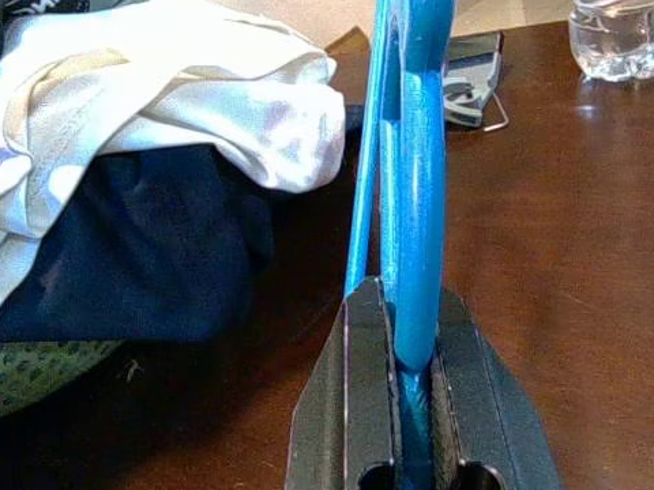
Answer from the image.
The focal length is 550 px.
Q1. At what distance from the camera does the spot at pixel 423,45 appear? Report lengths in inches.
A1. 2.8 inches

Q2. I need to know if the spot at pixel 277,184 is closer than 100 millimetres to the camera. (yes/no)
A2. no

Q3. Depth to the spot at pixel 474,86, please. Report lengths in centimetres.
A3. 43.6 centimetres

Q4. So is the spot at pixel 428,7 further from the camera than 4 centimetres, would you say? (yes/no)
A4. yes

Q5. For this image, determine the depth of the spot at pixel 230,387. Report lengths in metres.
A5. 0.285 metres

